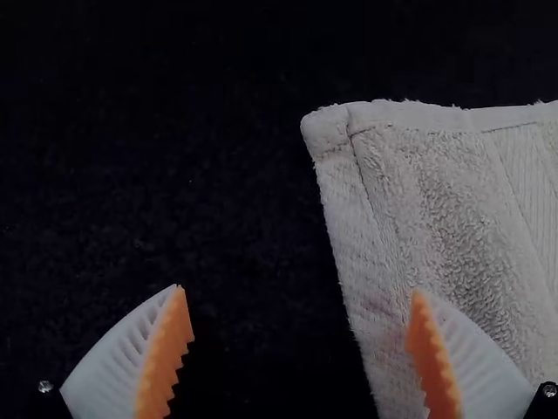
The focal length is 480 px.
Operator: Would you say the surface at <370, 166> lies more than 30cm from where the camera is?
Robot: no
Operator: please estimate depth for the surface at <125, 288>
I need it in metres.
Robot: 0.131m, roughly.
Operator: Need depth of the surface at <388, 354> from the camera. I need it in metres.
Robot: 0.137m or so.
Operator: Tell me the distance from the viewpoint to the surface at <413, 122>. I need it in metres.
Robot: That's 0.162m.
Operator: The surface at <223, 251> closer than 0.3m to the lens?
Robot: yes
